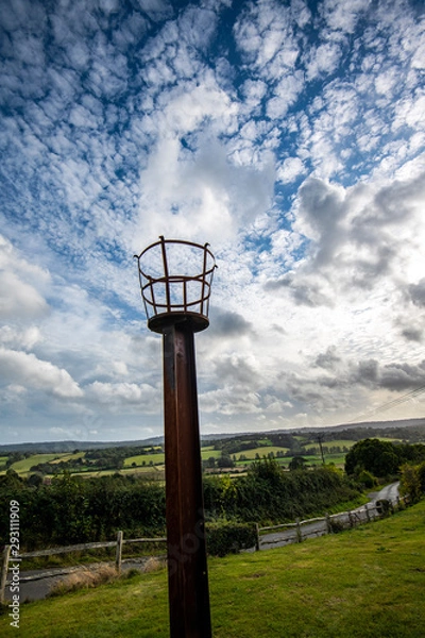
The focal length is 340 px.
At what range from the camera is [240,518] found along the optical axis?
82.2 feet

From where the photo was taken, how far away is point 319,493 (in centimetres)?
3328

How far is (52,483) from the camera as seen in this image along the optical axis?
2030cm

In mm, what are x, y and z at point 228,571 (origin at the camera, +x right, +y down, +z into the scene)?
(528, 8097, 10812)

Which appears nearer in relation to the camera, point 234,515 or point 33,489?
point 33,489

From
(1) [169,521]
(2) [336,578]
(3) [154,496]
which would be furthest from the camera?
(3) [154,496]

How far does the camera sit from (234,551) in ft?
52.5

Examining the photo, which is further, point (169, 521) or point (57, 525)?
point (57, 525)

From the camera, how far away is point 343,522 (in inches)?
831

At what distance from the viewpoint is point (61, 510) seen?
1948 cm

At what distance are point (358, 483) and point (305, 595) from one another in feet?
134

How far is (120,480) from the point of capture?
2553cm

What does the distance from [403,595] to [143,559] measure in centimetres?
1267

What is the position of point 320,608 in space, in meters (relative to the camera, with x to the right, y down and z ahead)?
(2.18, 5.85, 6.81)

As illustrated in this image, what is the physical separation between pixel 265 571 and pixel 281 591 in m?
2.55

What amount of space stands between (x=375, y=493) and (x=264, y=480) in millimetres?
23258

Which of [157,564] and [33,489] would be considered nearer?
[157,564]

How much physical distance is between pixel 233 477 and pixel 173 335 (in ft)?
91.7

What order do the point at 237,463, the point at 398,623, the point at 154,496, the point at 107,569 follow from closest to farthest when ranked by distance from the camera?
the point at 398,623 → the point at 107,569 → the point at 154,496 → the point at 237,463

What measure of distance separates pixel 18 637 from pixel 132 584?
4133mm

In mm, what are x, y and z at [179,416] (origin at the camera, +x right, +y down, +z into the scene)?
(-346, 1004, 3480)

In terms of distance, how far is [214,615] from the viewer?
22.6 ft

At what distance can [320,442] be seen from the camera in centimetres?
5256
